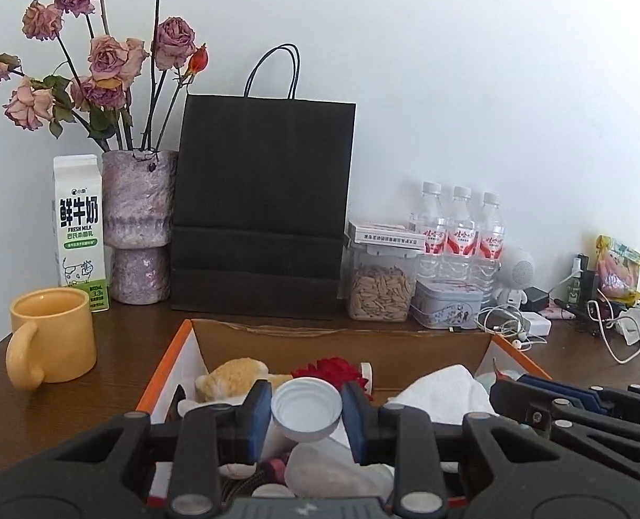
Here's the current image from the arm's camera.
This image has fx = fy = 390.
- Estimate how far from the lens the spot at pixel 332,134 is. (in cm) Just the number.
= 54.6
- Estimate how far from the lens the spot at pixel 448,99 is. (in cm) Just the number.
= 66.0
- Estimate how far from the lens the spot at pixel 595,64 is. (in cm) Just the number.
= 66.4
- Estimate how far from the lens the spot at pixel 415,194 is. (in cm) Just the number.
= 69.1
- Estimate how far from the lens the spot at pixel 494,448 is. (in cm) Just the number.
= 7.3
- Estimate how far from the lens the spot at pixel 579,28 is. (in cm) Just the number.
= 64.2
